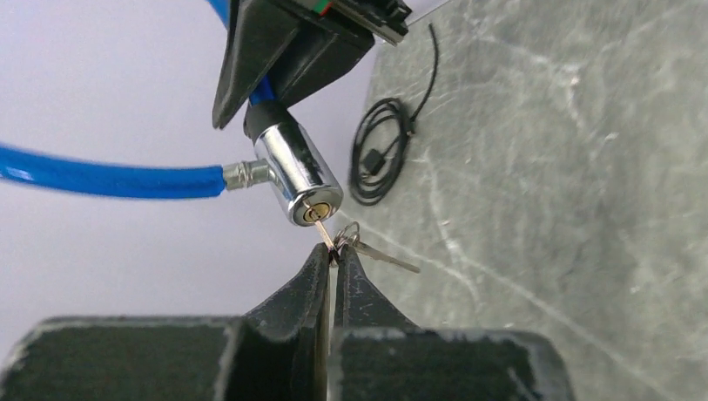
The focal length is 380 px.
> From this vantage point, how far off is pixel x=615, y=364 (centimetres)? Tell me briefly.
Somewhere near 26.9 cm.
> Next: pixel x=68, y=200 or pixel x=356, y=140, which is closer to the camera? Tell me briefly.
Pixel x=68, y=200 is the nearer one.
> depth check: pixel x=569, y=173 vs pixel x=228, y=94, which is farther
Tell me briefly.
I think pixel x=569, y=173.
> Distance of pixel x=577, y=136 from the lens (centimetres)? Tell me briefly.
Somewhere near 34.4 cm.
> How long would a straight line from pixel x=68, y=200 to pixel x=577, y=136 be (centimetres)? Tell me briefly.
Roughly 57.5 cm.
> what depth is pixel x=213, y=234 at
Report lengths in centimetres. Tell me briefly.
Maybe 55.5 cm.
